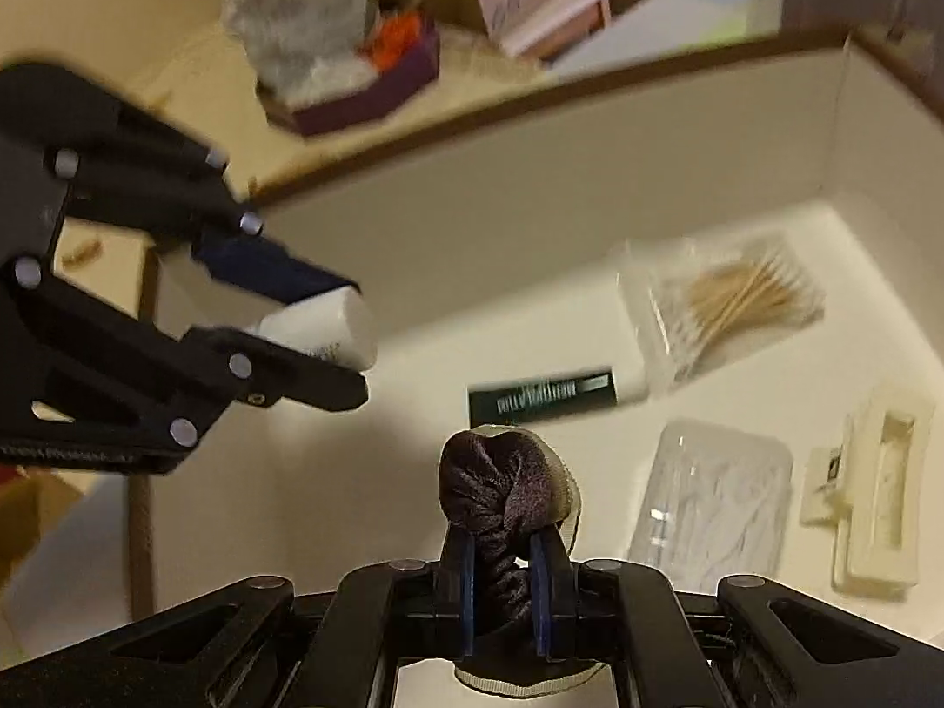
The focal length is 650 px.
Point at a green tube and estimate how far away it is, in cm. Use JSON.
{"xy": [544, 394], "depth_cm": 29.7}
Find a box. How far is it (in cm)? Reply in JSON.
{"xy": [939, 66], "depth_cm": 27.2}
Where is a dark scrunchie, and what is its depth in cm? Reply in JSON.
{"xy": [504, 484], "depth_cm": 13.3}
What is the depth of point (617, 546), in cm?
26.6
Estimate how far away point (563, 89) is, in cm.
24.8
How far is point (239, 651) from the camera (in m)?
0.070
